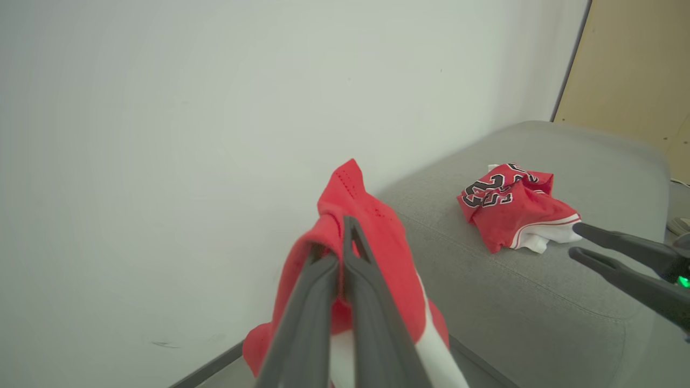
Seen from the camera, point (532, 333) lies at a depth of 425 mm.
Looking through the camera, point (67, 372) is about 405 mm away.
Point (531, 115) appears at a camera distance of 1390 mm.
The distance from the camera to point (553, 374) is 415 mm.
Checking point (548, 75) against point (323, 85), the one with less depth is point (323, 85).
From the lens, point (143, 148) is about 372 mm away.
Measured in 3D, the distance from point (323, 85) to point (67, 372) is 678 mm.
